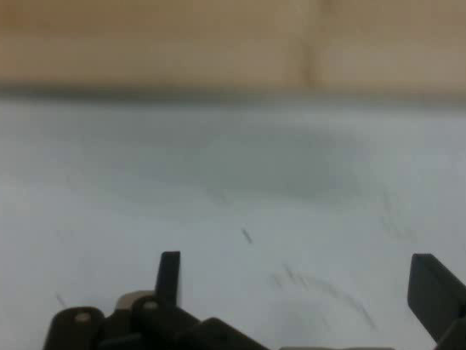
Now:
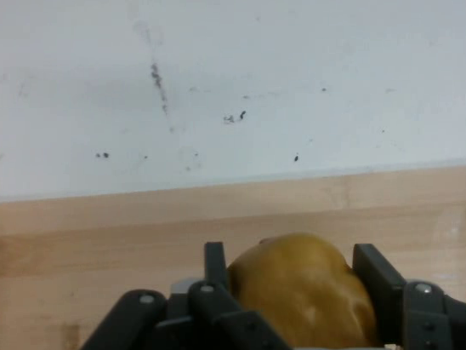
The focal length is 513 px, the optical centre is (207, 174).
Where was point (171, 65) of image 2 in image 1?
out of view
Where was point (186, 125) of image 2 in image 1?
out of view
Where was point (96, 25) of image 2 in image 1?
out of view
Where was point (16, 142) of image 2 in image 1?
out of view
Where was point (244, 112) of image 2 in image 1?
out of view
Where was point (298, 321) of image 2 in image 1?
out of view
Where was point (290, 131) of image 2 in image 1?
out of view
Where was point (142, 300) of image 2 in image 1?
on the gripper
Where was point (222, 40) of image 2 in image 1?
out of view
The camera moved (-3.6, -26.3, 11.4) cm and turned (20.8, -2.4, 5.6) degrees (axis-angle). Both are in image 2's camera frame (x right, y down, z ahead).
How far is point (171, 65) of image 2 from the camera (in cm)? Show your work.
Match in image 1: out of view, so can't triangulate
Depth by eye ≈ 33.4 cm
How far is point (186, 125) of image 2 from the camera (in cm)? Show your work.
Match in image 1: out of view, so can't triangulate
Depth by eye ≈ 31.4 cm
